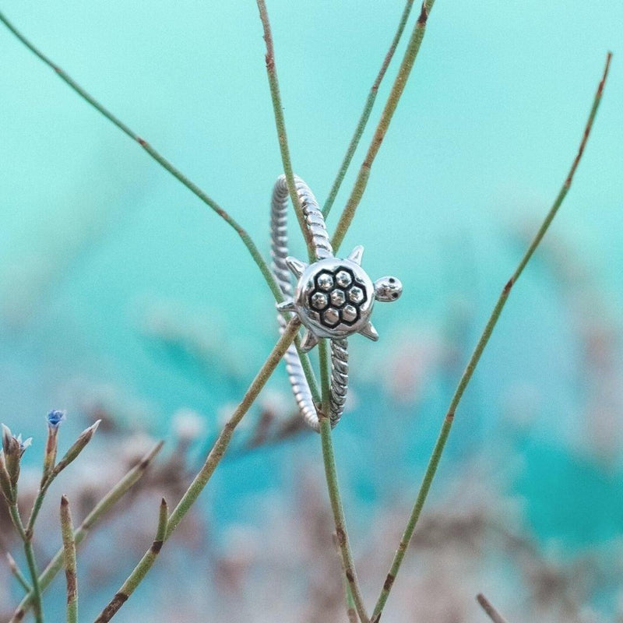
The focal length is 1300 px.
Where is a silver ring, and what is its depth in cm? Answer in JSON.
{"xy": [322, 299], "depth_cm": 11.2}
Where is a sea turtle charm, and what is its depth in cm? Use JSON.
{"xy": [337, 297], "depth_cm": 11.3}
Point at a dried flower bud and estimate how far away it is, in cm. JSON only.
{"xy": [51, 442], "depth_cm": 9.2}
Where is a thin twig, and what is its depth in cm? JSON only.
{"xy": [57, 471], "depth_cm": 9.2}
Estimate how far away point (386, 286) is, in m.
0.116
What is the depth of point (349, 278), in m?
0.115
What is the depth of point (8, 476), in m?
0.091
